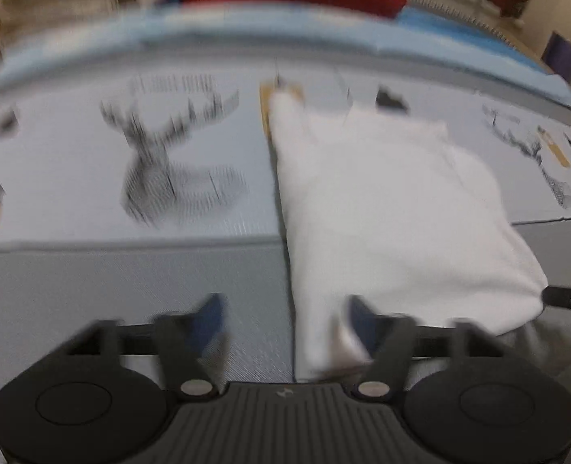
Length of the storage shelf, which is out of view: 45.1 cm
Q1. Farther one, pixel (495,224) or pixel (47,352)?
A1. Pixel (495,224), I'd say.

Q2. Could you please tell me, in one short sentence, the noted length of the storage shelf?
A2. The storage shelf is noted as 45.1 cm long.

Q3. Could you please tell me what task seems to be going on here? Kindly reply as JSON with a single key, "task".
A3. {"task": "handling or folding a piece of cloth"}

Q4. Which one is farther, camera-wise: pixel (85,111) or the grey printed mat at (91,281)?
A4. Pixel (85,111) is farther.

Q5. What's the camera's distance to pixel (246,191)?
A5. Around 290 mm.

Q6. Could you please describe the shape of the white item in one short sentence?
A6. The white item has an irregular, roughly four-sided shape with uneven edges.

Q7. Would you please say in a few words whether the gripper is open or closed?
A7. It looks open.

